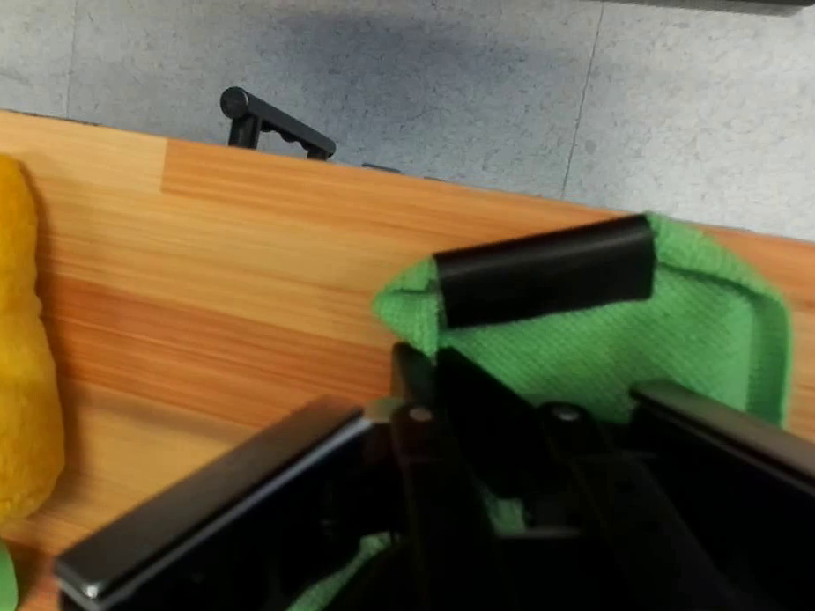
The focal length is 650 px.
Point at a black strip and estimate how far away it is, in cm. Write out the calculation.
Position in the image: (548, 273)
Edges: (438, 292), (655, 254)
Apparent span = √((655 − 438)² + (292 − 254)²) = 220 px
Actual span ≈ 5.2 cm
Depth = focal length × actual span ÷ apparent span = 650 × 5.2 ÷ 220 = 15.4 cm
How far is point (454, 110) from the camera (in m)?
0.721
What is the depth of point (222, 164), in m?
0.181
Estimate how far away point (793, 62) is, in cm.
63.7
